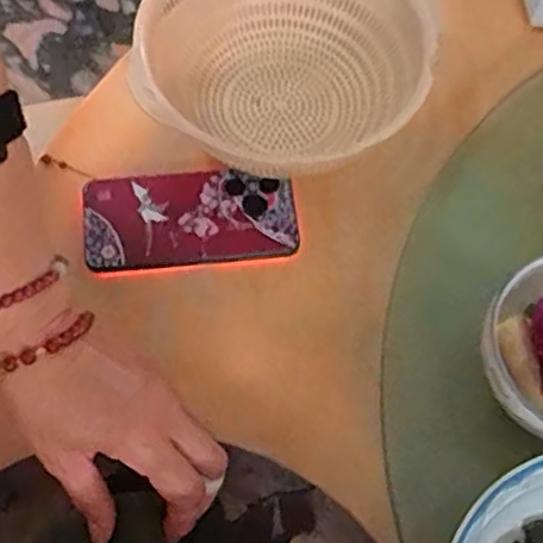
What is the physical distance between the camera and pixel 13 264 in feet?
1.182

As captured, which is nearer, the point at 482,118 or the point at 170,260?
the point at 170,260

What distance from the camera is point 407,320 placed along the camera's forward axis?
1.804ft

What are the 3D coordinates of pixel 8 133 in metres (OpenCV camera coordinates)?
(-0.123, -0.064, 0.344)

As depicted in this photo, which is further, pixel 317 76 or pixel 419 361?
pixel 317 76

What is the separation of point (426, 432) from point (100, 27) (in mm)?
1347

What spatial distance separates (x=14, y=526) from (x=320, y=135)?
0.383 metres

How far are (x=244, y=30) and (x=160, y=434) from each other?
41.0cm

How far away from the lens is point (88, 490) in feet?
1.287

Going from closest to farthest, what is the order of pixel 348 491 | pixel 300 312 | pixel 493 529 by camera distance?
pixel 493 529
pixel 348 491
pixel 300 312

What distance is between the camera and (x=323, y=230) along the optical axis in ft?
1.914

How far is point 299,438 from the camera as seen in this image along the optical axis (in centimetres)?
51.3

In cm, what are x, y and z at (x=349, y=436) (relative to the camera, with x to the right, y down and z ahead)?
(5.6, 11.7, 51.4)

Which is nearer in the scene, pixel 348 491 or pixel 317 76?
pixel 348 491

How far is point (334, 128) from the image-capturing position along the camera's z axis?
0.625 metres

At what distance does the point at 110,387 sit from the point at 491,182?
377mm

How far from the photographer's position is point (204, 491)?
1.302 feet

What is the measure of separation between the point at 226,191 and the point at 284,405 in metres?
0.177

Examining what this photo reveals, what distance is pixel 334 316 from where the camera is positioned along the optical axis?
55.4cm

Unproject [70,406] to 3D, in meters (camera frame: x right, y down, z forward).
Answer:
(-0.103, 0.069, 0.370)

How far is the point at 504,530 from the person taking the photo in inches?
17.39

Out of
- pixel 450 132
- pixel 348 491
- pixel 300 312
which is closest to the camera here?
pixel 348 491

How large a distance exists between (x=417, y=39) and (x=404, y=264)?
0.185 meters
